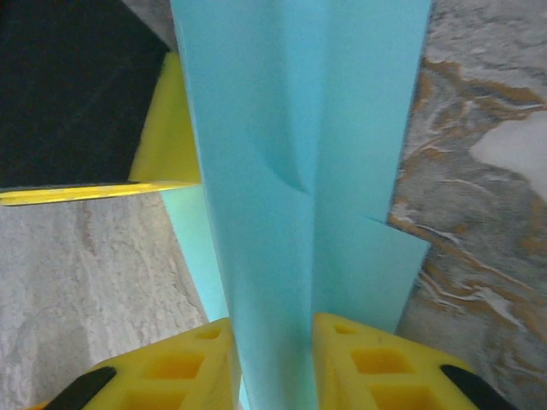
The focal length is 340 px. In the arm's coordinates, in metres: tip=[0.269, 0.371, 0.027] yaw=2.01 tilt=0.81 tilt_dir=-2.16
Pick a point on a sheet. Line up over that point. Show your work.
Sheet: at (291, 128)
Spot straight below the gripper: (284, 329)
Gap right in the picture ≈ 0.005 m
Gap up in the picture ≈ 0.061 m
Picture right, in the arm's axes = (cos(yaw), sin(yaw)) = (cos(2.01), sin(2.01)) = (-0.425, 0.905)
Picture up, in the arm's axes = (-sin(yaw), cos(yaw)) = (-0.905, -0.425)
Move = gap right × picture right + gap up × picture up = 0.005 × (-0.425, 0.905) + 0.061 × (-0.905, -0.425) = (-0.057, -0.021) m
Target = tip + move = (0.269, 0.371) + (-0.057, -0.021) = (0.212, 0.350) m
Distance to move = √((-0.057)² + (-0.021)²) = 0.061 m
Lined up to begin with (within 0.02 m)? 0.061 ≥ 0.02, so no
